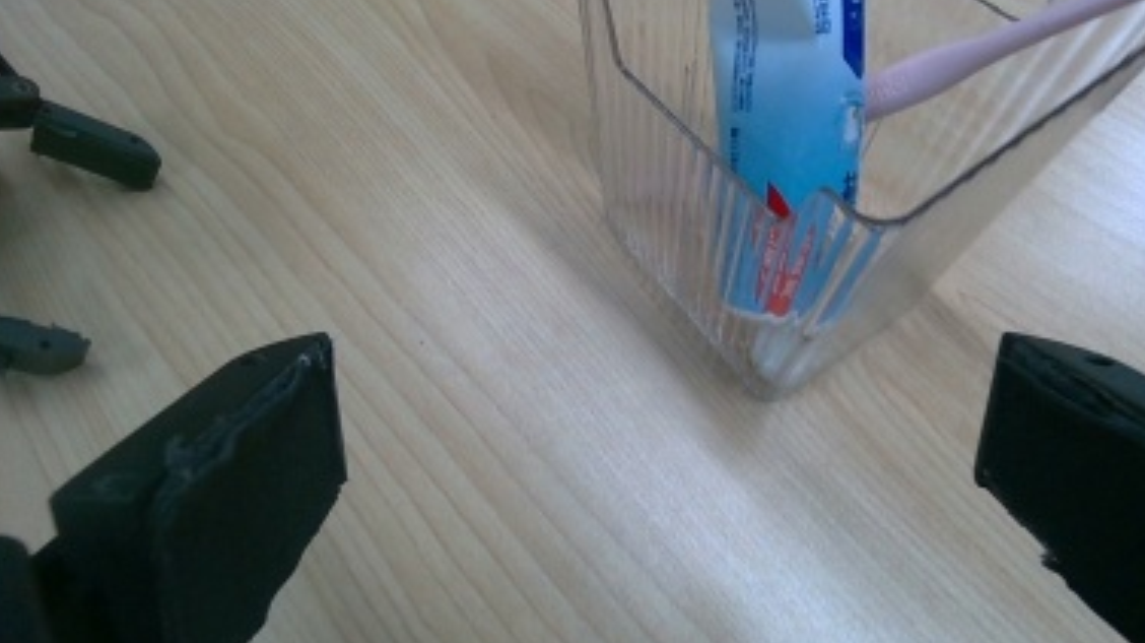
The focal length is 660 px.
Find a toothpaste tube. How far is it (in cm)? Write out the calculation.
Pixel: (787, 19)
Endpoints: (720, 135), (860, 135)
Size in pixels = 860 - 720 = 140 px
True size: about 3.8 cm
Depth = focal length * true size / size in pixels = 660 * 3.8 / 140 = 17.9 cm
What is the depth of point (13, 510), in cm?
21.1
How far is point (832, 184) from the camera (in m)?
0.177
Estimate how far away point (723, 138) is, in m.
0.194
